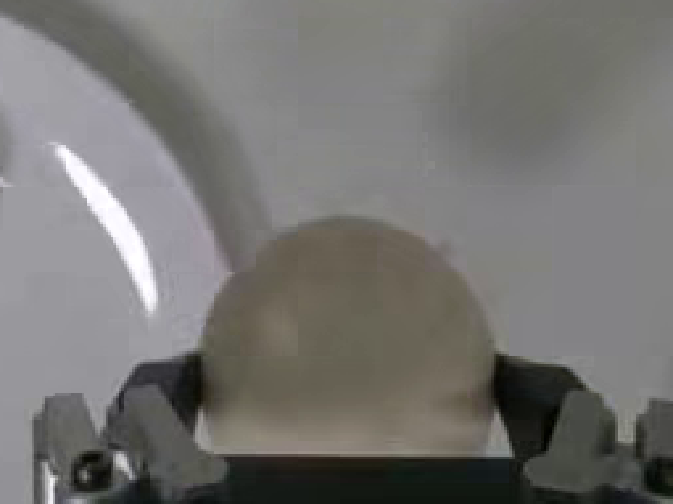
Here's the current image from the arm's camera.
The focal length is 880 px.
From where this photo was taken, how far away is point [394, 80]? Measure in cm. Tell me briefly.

In camera coordinates, point [394, 80] has a depth of 38.6 centimeters.

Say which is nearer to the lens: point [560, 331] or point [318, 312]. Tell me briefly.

Depth-wise, of point [560, 331] and point [318, 312], the nearer is point [318, 312].

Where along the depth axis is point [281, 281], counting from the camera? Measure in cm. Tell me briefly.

The distance from the camera to point [281, 281] is 22.6 centimeters.

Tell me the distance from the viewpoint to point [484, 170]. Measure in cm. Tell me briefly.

Seen from the camera, point [484, 170] lies at a depth of 39.9 centimeters.

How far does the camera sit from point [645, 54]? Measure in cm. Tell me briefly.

Point [645, 54] is at a depth of 41.0 centimeters.

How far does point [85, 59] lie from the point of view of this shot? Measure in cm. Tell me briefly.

Point [85, 59] is at a depth of 35.6 centimeters.

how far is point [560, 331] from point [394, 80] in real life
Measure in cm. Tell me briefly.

The real-world distance between point [394, 80] and point [560, 331] is approximately 14.0 centimeters.

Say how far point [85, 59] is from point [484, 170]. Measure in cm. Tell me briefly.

Measured in 3D, the distance from point [85, 59] to point [484, 170] is 18.2 centimeters.

